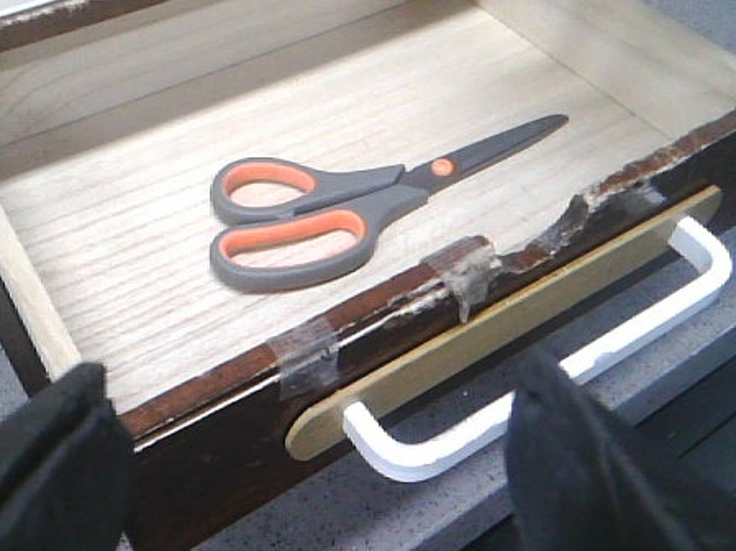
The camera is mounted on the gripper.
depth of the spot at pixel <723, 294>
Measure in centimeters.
Approx. 48.2cm.
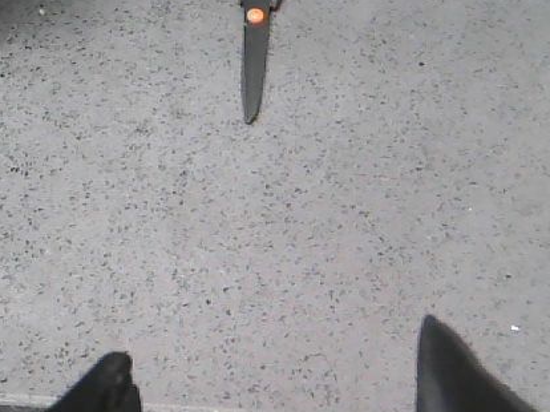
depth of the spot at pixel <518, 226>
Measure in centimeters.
Approx. 32.4cm.
